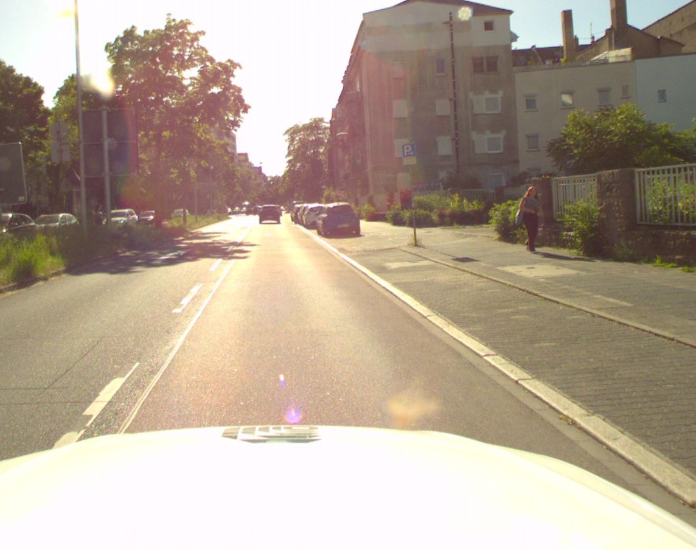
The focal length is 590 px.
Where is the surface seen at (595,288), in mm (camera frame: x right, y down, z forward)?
(3583, 136, 9506)

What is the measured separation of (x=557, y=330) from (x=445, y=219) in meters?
22.6

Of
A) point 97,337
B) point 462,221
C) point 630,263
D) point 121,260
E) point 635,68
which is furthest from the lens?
point 635,68

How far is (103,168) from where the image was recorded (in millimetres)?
22833

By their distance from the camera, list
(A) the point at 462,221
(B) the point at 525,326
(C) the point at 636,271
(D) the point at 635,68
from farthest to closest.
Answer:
(D) the point at 635,68
(A) the point at 462,221
(C) the point at 636,271
(B) the point at 525,326

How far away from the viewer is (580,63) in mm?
54845

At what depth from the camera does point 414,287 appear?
10898 mm

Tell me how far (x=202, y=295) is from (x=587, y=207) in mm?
8804

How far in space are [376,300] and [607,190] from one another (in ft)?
22.0

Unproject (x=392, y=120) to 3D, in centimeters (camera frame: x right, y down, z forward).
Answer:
(381, -1421, 5463)

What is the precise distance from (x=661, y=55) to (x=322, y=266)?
168ft

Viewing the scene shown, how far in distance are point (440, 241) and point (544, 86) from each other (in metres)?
40.9

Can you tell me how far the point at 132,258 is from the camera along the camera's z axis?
1680 centimetres

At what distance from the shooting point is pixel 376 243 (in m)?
21.6

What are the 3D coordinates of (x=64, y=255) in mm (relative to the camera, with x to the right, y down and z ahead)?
(-7350, -468, 14371)

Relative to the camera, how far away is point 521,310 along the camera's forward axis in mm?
8487

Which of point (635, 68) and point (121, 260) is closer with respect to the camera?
point (121, 260)

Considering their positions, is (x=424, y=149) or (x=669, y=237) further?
(x=424, y=149)

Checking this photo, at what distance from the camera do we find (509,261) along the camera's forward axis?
13.5 m

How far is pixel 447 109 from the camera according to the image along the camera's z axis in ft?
180

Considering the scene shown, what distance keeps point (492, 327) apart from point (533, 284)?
301 cm

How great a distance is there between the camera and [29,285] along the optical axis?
1126 cm

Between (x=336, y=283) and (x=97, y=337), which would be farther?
(x=336, y=283)
